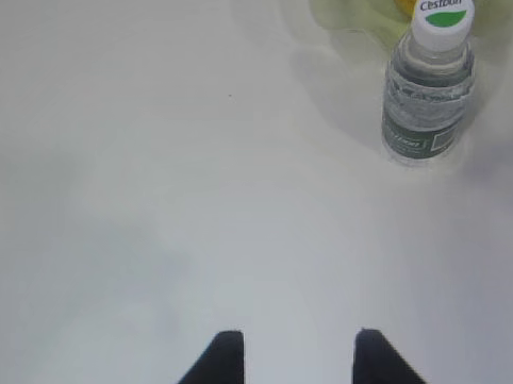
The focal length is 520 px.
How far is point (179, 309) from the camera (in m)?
0.450
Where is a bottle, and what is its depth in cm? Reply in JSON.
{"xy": [430, 69], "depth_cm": 31.2}
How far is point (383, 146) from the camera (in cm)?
45.3
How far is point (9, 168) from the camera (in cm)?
51.2
